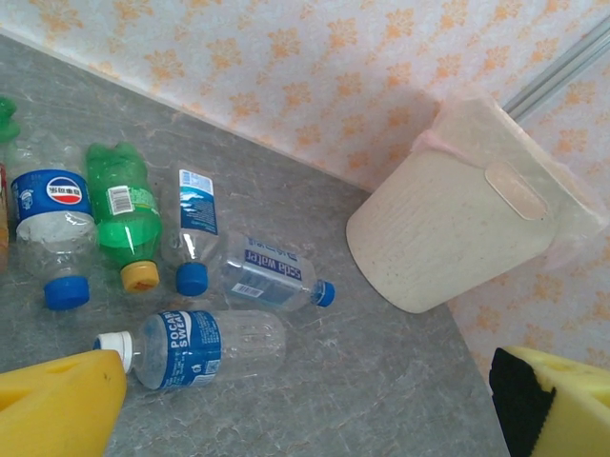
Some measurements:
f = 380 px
1. In a left-to-right scan of the image, is the Pocari Sweat bottle located at (202, 348) met before or after the midpoint?
before
2. To tow the Pocari Sweat bottle located at (202, 348) closer to the centre of the photo, which side of it should the rope be tied to, right or left?
right
